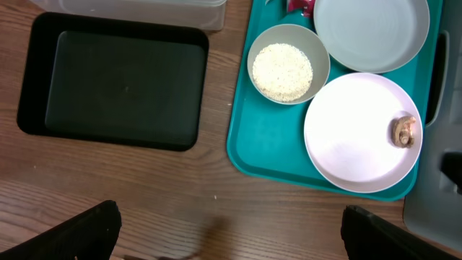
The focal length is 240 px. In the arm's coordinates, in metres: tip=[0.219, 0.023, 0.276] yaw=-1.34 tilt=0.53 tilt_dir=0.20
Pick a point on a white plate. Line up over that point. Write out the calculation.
White plate: pixel (358, 103)
Spot straight below the gripper: (227, 164)
Offset right in the image ≈ 0.212 m
Offset up in the image ≈ 0.100 m
Image right, in the arm's axes = (cos(yaw), sin(yaw)) = (cos(-1.34), sin(-1.34)) = (0.229, -0.973)
Image up, in the arm's axes = (-sin(yaw), cos(yaw)) = (0.973, 0.229)
Move = offset right × image right + offset up × image up = 0.212 × (0.229, -0.973) + 0.100 × (0.973, 0.229) = (0.146, -0.183) m
New position = tip + move = (0.219, 0.023) + (0.146, -0.183) = (0.365, -0.160) m
Length of the move = √(0.146² + (-0.183)²) = 0.234 m
Lined up already (within 0.02 m)? 0.234 ≥ 0.02, so no
